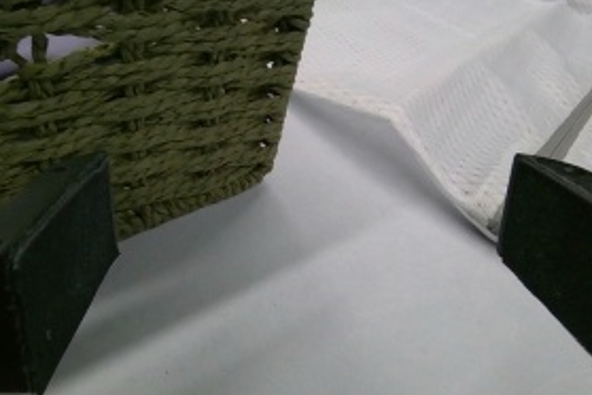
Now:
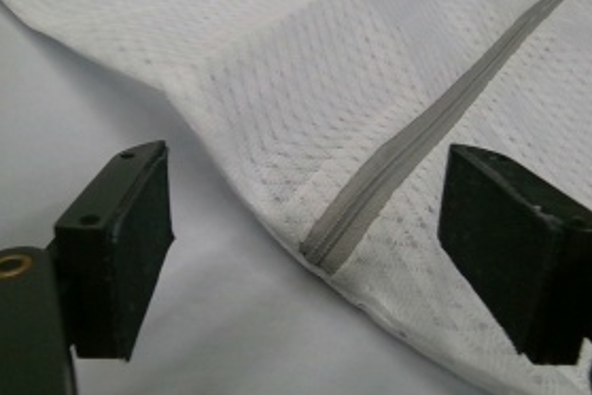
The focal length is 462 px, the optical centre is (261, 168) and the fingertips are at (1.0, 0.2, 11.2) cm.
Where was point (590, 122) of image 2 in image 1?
out of view
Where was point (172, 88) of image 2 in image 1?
[394, 118]
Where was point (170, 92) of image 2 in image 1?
[393, 120]
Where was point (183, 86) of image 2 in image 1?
[400, 116]
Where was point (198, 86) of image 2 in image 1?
[408, 117]
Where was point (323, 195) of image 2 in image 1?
[500, 191]
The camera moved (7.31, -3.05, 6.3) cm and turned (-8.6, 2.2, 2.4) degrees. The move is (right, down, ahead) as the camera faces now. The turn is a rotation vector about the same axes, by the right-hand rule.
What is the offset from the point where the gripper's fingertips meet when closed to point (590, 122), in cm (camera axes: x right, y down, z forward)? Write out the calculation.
Match in image 1: out of view, so can't triangulate
Depth by eye ≈ 20.0 cm
Right of the camera ≈ 14.4 cm
Down from the camera ≈ -2.0 cm
Offset = (right, down, depth) − fingertips = (14.4, -2.0, 20.0) − (1.0, 0.2, 11.2) = (13.4, -2.2, 8.8) cm
Would closing now pinch that exact spot? no
